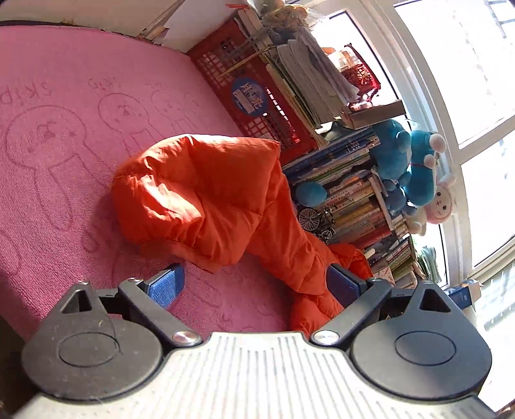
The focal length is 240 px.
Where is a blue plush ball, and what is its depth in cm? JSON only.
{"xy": [310, 194], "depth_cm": 59.0}
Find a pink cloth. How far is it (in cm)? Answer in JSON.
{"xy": [86, 99], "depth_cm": 15.7}
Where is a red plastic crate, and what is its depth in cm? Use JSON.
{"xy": [279, 124], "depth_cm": 53.4}
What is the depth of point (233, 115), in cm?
53.1
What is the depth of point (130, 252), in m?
0.15
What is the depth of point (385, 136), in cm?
54.9
